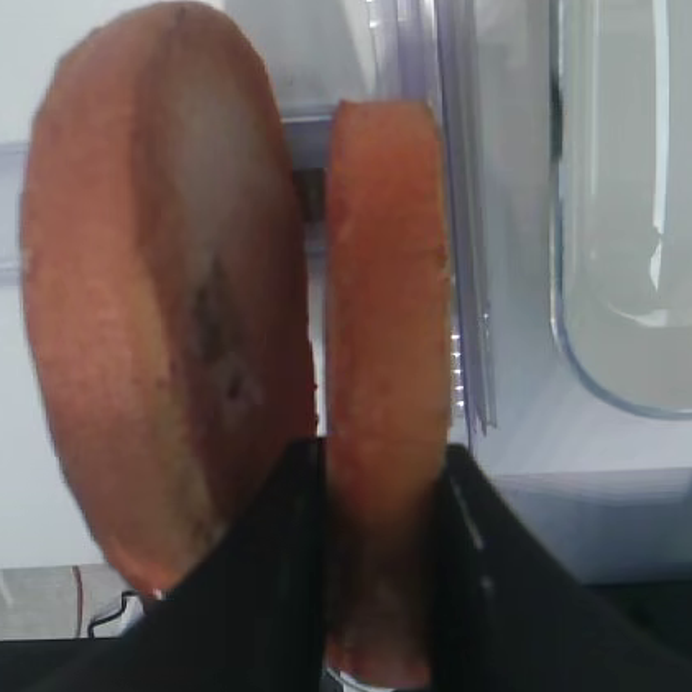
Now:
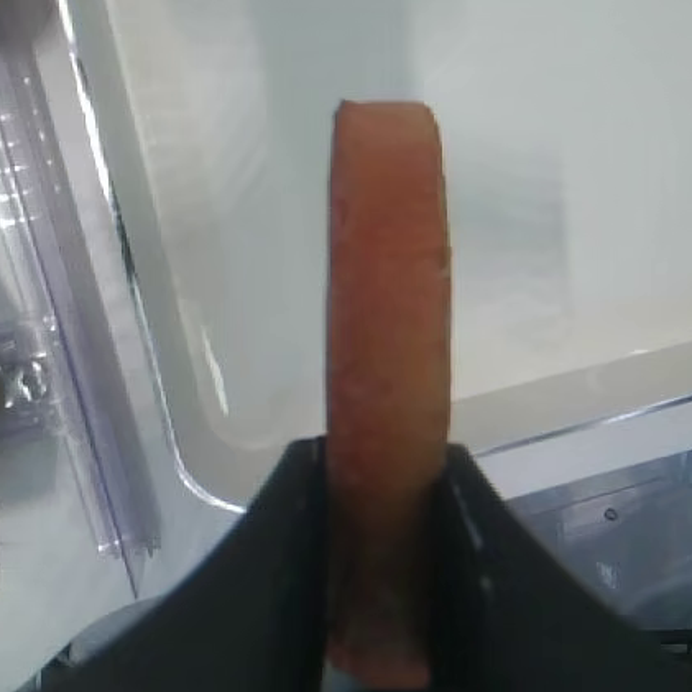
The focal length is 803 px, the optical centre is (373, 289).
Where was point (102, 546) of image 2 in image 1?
hidden
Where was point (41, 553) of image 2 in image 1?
hidden
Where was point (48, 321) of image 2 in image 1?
hidden
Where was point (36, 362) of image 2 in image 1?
hidden
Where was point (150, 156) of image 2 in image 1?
out of view
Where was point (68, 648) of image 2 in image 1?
hidden
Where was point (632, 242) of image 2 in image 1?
out of view
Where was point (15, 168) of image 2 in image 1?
out of view
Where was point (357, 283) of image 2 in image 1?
moved
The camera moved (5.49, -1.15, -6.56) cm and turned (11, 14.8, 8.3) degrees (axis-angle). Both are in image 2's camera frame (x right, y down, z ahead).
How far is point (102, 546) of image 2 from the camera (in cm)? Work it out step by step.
Match in image 1: hidden, so can't triangulate
Depth by eye ≈ 26.8 cm
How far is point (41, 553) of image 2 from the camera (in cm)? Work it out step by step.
Match in image 1: hidden, so can't triangulate
Depth by eye ≈ 26.4 cm
